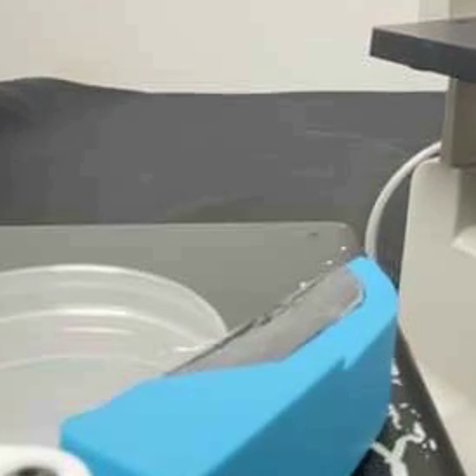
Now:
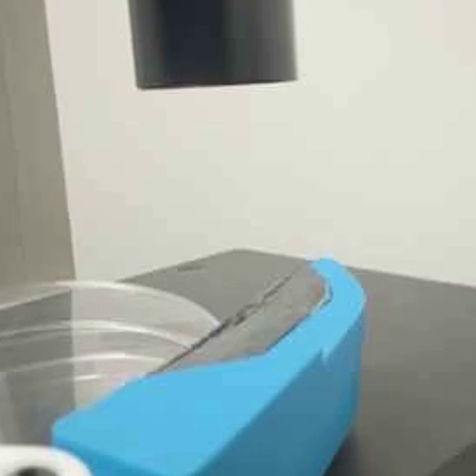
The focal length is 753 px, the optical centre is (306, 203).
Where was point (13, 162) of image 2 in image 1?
out of view
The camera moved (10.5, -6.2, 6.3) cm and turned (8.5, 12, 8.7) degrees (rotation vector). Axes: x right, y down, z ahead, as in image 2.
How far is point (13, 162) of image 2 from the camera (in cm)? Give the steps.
Match in image 1: out of view, so can't triangulate
Depth by eye ≈ 30.5 cm
